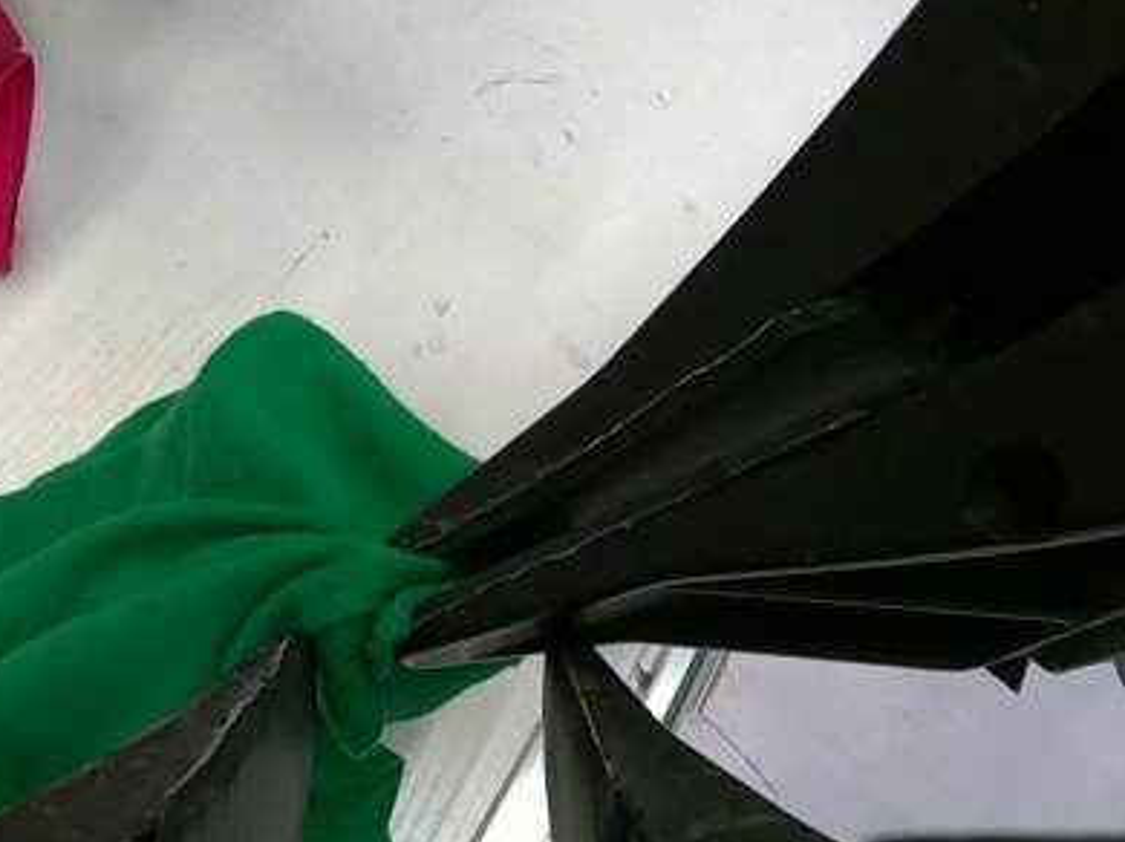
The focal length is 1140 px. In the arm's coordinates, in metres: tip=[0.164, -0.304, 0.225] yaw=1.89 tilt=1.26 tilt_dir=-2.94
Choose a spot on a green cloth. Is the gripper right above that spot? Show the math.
Green cloth: pixel (15, 667)
Going straight down, the gripper lands at: (425, 662)
Offset right in the image ~ -0.052 m
Offset up in the image ~ 0.005 m
Image right, in the arm's axes = (cos(yaw), sin(yaw)) = (cos(1.89), sin(1.89)) = (-0.314, 0.949)
Image up, in the arm's axes = (-sin(yaw), cos(yaw)) = (-0.949, -0.314)
Move = offset right * image right + offset up * image up = -0.052 * (-0.314, 0.949) + 0.005 * (-0.949, -0.314) = (0.012, -0.051) m
Goal = tip + move = (0.164, -0.304) + (0.012, -0.051) = (0.176, -0.355) m
Length of the move = sqrt(0.012**2 + (-0.051)**2) = 0.052 m
Lined up (within 0.02 m)? 0.052 >= 0.02, so no
